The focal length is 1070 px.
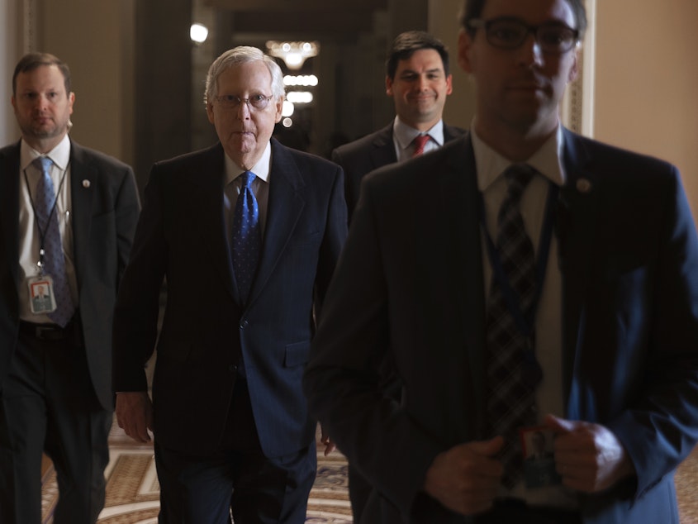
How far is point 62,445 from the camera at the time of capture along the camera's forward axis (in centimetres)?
418

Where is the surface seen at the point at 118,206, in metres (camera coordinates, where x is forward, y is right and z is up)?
(4.46, -0.96, 0.23)

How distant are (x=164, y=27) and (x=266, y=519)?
9437 millimetres

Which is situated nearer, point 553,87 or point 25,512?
point 553,87

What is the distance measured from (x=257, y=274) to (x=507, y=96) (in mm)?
1639

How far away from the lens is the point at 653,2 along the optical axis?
24.9 feet

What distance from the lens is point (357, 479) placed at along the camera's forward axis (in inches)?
143

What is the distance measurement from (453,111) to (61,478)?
6289 mm

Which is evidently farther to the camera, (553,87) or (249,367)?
(249,367)

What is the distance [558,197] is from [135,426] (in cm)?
200

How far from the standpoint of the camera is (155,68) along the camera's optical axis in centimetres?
1197

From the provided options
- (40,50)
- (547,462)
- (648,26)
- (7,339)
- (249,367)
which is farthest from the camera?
(40,50)

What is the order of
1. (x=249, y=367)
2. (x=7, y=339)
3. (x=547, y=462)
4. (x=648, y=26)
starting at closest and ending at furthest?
(x=547, y=462) → (x=249, y=367) → (x=7, y=339) → (x=648, y=26)

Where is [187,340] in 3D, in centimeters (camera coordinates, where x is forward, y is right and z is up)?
(322, -49, -24)

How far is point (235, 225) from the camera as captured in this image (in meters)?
3.30

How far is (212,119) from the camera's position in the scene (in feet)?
11.4

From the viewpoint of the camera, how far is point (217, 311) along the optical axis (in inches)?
127

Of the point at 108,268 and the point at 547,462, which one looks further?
the point at 108,268

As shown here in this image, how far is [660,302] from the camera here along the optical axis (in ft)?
5.63

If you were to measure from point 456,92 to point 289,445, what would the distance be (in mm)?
6934

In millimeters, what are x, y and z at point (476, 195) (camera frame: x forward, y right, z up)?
(1764, 210, 110)

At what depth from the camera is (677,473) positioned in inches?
244

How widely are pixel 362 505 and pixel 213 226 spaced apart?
1139mm
